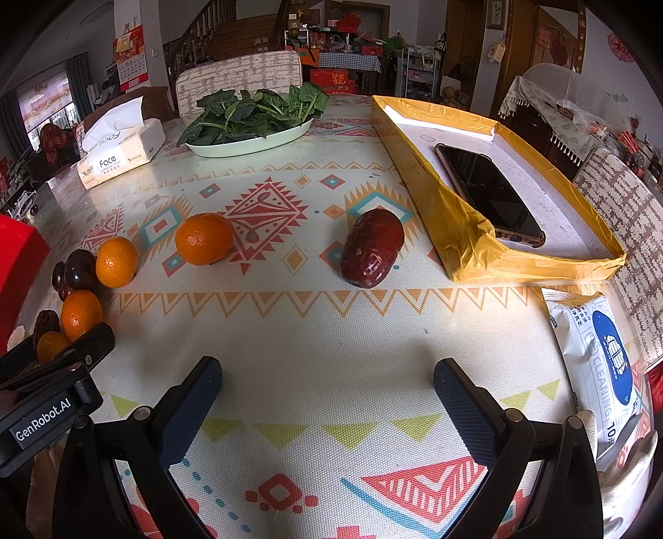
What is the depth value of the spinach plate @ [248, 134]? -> About 21.9 cm.
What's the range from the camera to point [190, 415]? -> About 7.4 cm.
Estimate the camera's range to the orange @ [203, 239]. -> About 13.0 cm.
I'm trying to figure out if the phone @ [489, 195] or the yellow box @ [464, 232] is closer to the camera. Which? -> The yellow box.
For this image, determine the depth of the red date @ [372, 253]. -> About 12.4 cm.
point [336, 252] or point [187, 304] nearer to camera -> Point [187, 304].
